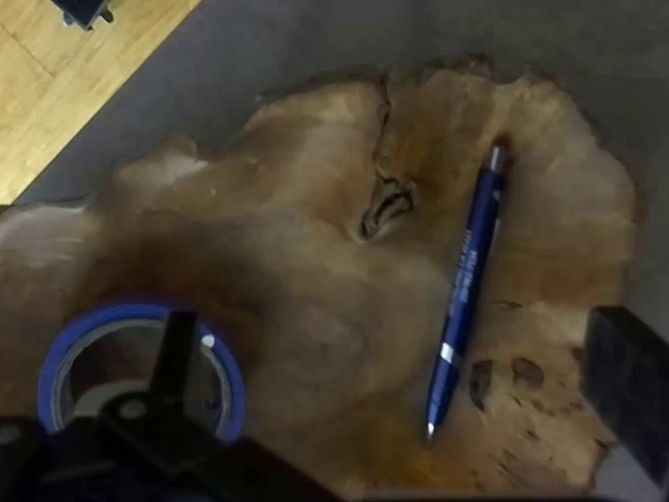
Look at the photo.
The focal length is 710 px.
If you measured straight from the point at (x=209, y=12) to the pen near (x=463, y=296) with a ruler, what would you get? roughly 16.4 centimetres
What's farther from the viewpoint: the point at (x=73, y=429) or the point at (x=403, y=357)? the point at (x=403, y=357)
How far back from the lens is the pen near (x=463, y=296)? roughly 30.5 centimetres
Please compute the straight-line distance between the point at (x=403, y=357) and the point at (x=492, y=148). roughly 10.7 centimetres
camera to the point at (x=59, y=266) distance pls roughly 32.2 centimetres
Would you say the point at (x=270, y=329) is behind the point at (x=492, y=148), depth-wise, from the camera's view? yes
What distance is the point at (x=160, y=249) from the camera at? roughly 32.5 centimetres
